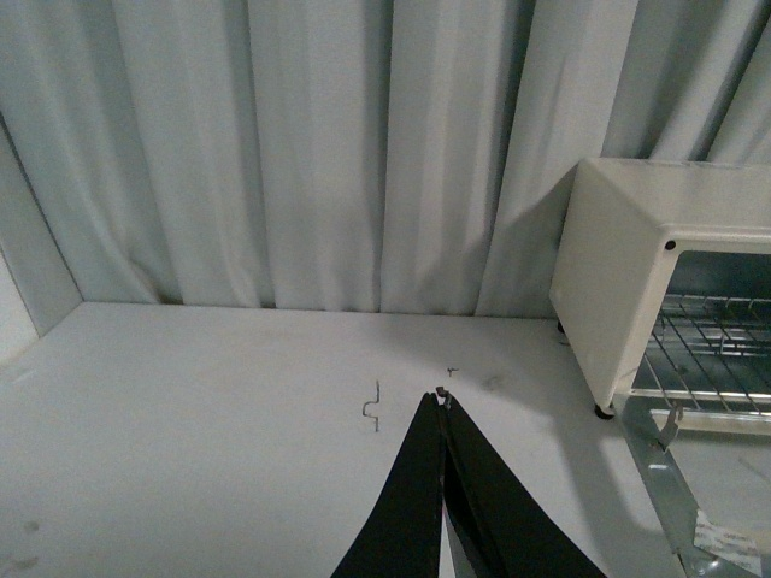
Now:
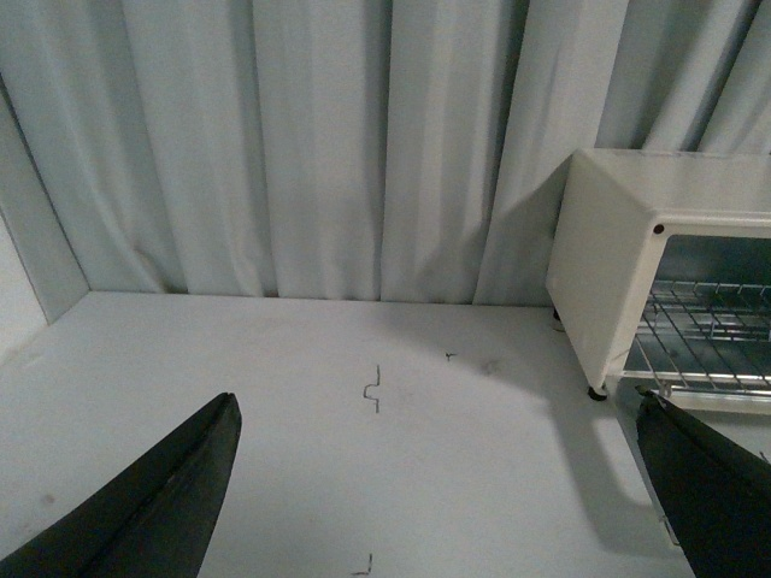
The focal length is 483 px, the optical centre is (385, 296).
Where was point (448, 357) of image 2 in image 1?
[450, 372]
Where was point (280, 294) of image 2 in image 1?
[277, 305]
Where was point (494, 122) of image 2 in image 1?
[497, 130]
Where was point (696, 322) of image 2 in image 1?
[705, 336]
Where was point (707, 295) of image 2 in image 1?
[717, 309]
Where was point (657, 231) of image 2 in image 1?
[668, 248]
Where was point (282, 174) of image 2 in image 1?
[279, 183]
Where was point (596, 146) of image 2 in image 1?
[603, 155]
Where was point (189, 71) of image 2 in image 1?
[183, 78]
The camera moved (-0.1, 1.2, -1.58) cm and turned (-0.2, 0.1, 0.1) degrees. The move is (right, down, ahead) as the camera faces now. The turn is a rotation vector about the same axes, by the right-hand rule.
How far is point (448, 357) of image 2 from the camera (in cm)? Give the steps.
Match in image 1: (450, 372)
Lens distortion: small
Without the rotation = (450, 372) rotated by (0.2, -0.1, -0.1) degrees = (449, 370)
Disparity in y = 370 - 357 = 13 px
Pixels from centre = 370 - 296 = 74 px
Depth = (focal length · move down - pixels from centre · move ahead) / disparity = (483 · 1.2 - 74 · (-1.58)) / 13 = (579.6 - (-116.92)) / 13 = 696.52 / 13 = 53.6 cm
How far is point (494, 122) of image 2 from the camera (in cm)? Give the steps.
Match in image 1: (497, 130)
Lens distortion: small
Without the rotation = (497, 130) rotated by (0.2, -0.1, -0.1) degrees = (496, 128)
Disparity in y = 128 - 122 = 6 px, too small to triangulate
Estimated depth ≈ 49.1 cm
